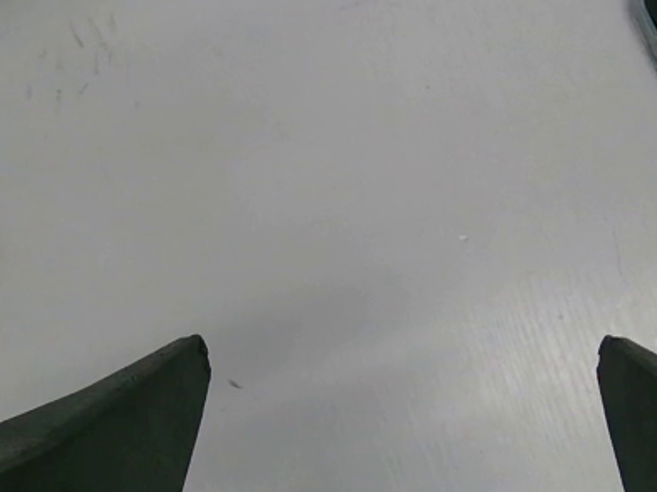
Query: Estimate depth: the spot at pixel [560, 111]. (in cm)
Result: 33.3 cm
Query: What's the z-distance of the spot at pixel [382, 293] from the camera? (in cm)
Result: 32.7 cm
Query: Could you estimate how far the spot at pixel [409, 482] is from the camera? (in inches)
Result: 12.1 in
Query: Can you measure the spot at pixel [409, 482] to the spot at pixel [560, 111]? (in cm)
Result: 20.3 cm
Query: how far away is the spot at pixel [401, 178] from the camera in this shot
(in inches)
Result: 13.3 in
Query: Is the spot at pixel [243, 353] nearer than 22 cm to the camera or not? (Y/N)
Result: N
